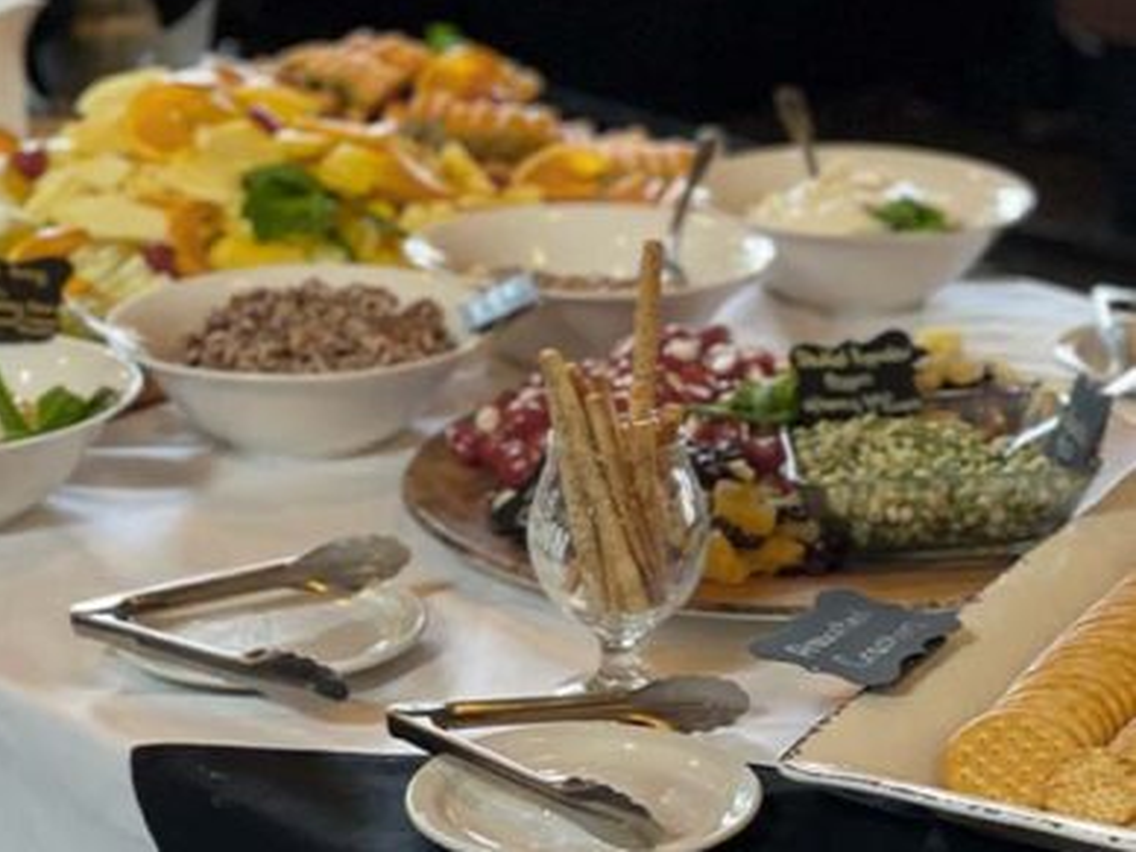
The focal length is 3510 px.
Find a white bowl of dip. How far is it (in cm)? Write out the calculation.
Pixel: (592, 256)
Edges: (408, 256), (762, 270)
Span in pixels = sqrt((762 - 408)^2 + (270 - 256)^2) = 354 px
Real span: about 24.7 cm
Depth = focal length * real span / span in pixels = 3510 * 24.7 / 354 = 244.9 cm
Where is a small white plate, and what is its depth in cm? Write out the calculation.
Pixel: (297, 630)
Edges: (121, 654), (423, 619)
Span in pixels = sqrt((423 - 121)^2 + (654 - 619)^2) = 304 px
Real span: about 16.3 cm
Depth = focal length * real span / span in pixels = 3510 * 16.3 / 304 = 188.2 cm
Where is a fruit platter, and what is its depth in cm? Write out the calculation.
Pixel: (768, 484)
Edges: (411, 466), (1084, 484)
Span in pixels = sqrt((1084 - 411)^2 + (484 - 466)^2) = 673 px
Real span: about 37.5 cm
Depth = focal length * real span / span in pixels = 3510 * 37.5 / 673 = 195.6 cm
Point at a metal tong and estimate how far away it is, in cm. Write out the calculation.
Pixel: (604, 707)
Edges: (393, 710), (748, 701)
Span in pixels = sqrt((748 - 393)^2 + (710 - 701)^2) = 355 px
Real span: about 17.7 cm
Depth = focal length * real span / span in pixels = 3510 * 17.7 / 355 = 175.0 cm
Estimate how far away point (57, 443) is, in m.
2.012
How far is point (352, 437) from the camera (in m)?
2.136
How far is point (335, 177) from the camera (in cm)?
240.6
